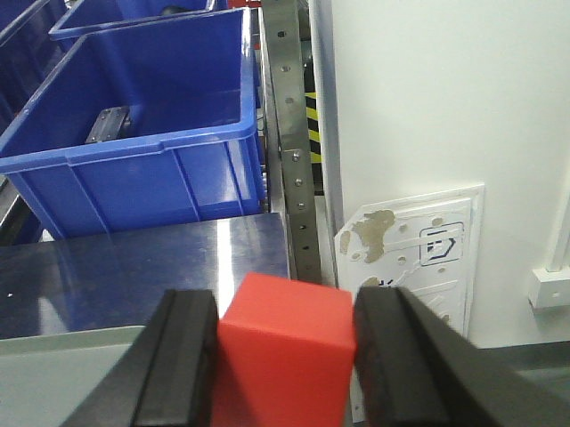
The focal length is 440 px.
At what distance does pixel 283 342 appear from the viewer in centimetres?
9.2

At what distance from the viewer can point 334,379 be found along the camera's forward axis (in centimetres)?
9.6

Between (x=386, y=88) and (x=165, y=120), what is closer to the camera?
(x=386, y=88)

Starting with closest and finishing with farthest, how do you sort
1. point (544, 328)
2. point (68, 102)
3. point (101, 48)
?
point (68, 102)
point (101, 48)
point (544, 328)

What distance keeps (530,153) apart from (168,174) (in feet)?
2.262

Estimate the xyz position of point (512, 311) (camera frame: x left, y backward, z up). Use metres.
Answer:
(-0.555, -1.107, -0.292)

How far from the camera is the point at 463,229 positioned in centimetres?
95.2

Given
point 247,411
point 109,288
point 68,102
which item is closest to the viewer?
point 247,411

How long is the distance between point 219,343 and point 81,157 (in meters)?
0.543

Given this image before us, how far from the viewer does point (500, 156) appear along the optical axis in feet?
2.877

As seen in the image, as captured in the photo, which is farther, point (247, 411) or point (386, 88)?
point (386, 88)

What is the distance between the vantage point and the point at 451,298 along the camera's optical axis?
1050 millimetres

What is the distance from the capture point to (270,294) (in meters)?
0.104

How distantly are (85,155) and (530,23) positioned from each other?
718 mm

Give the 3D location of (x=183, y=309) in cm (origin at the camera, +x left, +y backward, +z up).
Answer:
(2.3, -9.6, -2.5)

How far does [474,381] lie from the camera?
0.233ft

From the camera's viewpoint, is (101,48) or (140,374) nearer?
(140,374)

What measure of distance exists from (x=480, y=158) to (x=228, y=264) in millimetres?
577

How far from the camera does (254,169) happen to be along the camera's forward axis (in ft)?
2.127

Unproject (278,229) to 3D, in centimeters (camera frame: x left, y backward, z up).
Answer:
(1.3, -61.0, -4.9)

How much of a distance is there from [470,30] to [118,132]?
2.123ft

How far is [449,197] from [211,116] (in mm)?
519

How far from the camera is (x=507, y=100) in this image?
32.15 inches
